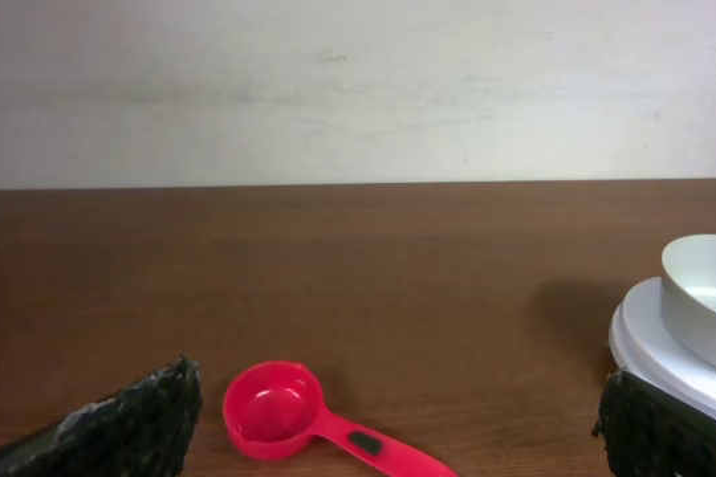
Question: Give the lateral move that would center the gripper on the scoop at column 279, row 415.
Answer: Left by 0.082 meters

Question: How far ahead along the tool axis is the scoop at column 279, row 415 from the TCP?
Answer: Around 0.127 meters

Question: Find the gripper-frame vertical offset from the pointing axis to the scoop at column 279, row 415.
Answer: Down by 0.151 meters

